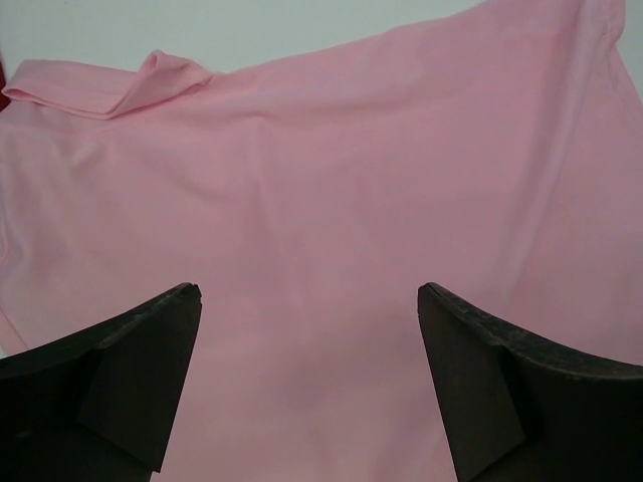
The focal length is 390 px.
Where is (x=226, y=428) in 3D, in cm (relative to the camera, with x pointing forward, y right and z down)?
(27.9, -7.0, 13.0)

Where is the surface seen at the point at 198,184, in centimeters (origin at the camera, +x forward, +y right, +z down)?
(31.3, -10.1, -5.0)

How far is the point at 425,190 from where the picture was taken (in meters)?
0.32

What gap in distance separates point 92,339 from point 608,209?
1.193ft

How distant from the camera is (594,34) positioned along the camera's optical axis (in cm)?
34.3

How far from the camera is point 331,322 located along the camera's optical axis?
294 millimetres

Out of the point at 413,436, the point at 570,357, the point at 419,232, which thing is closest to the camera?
the point at 570,357

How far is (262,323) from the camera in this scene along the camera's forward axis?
0.963 feet

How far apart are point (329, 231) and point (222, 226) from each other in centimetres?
8.3

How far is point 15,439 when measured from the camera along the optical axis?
6.2 cm

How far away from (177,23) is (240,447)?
34.9cm

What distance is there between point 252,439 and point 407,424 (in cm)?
11.1

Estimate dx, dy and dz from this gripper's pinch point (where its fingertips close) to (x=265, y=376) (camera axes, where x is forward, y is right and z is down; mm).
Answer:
(137, -37, 78)

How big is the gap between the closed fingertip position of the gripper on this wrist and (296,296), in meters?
0.15

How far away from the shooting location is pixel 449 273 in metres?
0.30

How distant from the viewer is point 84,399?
78 mm

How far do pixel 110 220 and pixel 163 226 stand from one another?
0.140ft

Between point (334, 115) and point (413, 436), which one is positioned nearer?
point (413, 436)

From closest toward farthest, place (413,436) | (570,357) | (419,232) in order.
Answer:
(570,357), (413,436), (419,232)

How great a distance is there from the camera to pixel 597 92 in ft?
1.09

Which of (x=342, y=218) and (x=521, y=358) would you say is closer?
(x=521, y=358)

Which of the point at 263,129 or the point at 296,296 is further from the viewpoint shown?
the point at 263,129

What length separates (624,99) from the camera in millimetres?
332

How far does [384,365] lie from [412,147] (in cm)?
17.4

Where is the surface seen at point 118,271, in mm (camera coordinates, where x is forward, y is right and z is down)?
(300, -158, 19)

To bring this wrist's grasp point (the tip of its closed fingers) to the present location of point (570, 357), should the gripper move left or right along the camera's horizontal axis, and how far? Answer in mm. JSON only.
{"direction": "right", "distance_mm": 53}

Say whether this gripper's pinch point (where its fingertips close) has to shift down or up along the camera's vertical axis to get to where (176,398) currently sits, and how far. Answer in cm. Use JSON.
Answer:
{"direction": "down", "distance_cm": 3.3}
